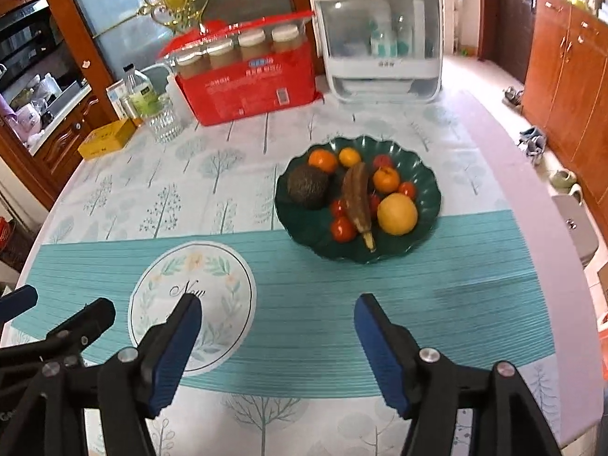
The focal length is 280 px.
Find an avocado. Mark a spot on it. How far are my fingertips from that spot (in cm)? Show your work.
Where the fingertips would meet: pixel (280, 301), depth ≈ 12.9 cm
Avocado: pixel (306, 183), depth ≈ 37.3 cm
Forward = object depth − fingertip depth = 37.3 − 12.9 = 24.4 cm
Right of the fingertips ≈ 3.7 cm
Down from the fingertips ≈ -8.9 cm
Straight-line distance = √(forward² + right² + down²) = √(24.4² + 3.7² + (-8.9)²) = 26.2 cm
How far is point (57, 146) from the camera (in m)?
1.257
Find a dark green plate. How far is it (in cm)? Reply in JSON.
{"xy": [308, 227], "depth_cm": 38.6}
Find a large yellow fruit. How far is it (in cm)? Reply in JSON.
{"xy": [396, 212], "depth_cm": 32.4}
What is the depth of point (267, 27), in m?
0.466
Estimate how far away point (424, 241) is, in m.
0.342
